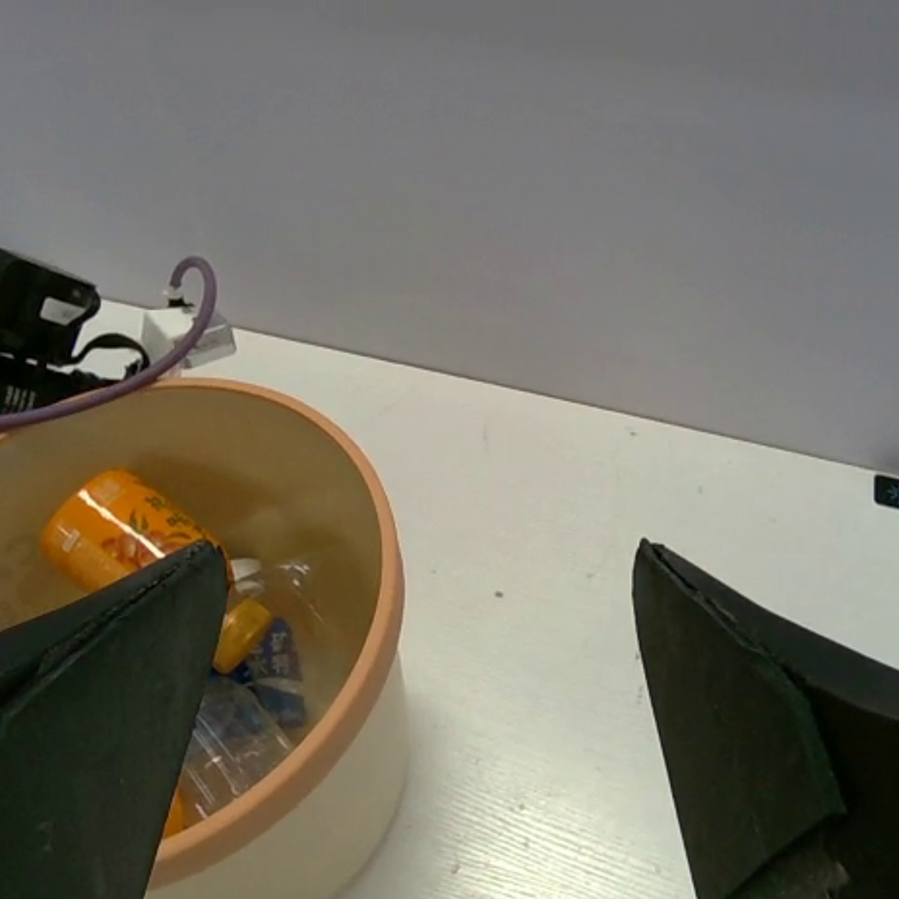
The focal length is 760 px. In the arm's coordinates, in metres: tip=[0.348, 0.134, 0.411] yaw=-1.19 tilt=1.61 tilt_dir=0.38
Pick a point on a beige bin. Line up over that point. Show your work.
Beige bin: pixel (262, 469)
Spot straight below the gripper: below the picture
Gap right in the picture: about -0.114 m
Gap up in the picture: about 0.195 m
Picture right, in the arm's axes = (cos(yaw), sin(yaw)) = (cos(-1.19), sin(-1.19)) = (0.372, -0.928)
Picture up, in the arm's axes = (-sin(yaw), cos(yaw)) = (0.928, 0.372)
Move = gap right * picture right + gap up * picture up = -0.114 * (0.372, -0.928) + 0.195 * (0.928, 0.372) = (0.139, 0.178) m
Goal = tip + move = (0.348, 0.134) + (0.139, 0.178) = (0.487, 0.312) m
Distance to move = sqrt(0.139^2 + 0.178^2) = 0.226 m
Lined up already (within 0.02 m)? 0.226 >= 0.02, so no
